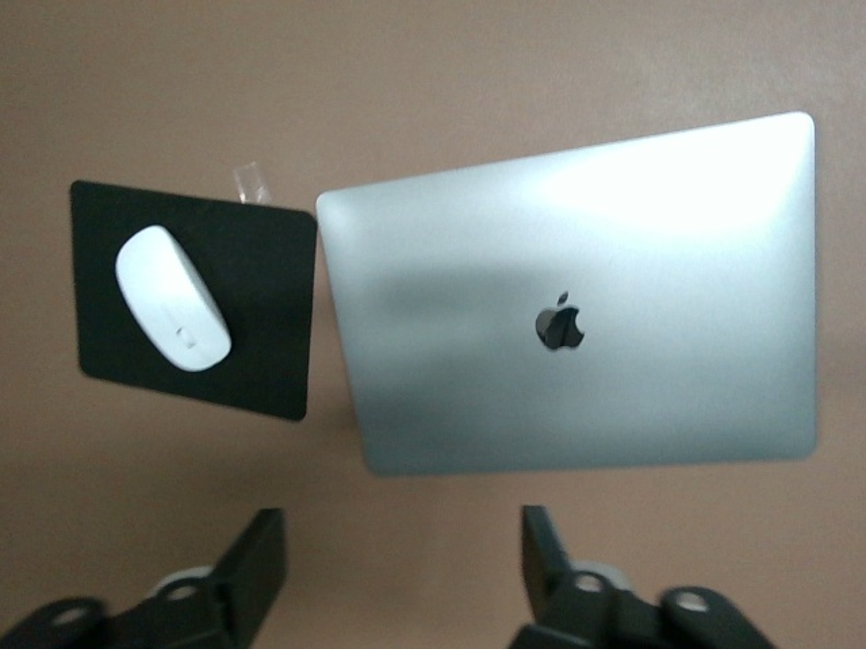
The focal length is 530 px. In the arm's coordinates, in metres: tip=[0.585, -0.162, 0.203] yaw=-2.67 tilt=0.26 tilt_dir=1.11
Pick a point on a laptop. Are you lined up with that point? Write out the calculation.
Laptop: pixel (590, 307)
Going straight down, the gripper lands at: (484, 350)
Offset right in the image ≈ 0.068 m
Offset up in the image ≈ 0.030 m
Image right, in the arm's axes = (cos(yaw), sin(yaw)) = (cos(-2.67), sin(-2.67)) = (-0.891, -0.454)
Image up, in the arm's axes = (-sin(yaw), cos(yaw)) = (0.454, -0.891)
Move = offset right × image right + offset up × image up = 0.068 × (-0.891, -0.454) + 0.030 × (0.454, -0.891) = (-0.047, -0.058) m
Target = tip + move = (0.585, -0.162) + (-0.047, -0.058) = (0.538, -0.220) m
Distance to move = √((-0.047)² + (-0.058)²) = 0.075 m
Lined up (within 0.02 m)? 0.075 ≥ 0.02, so no
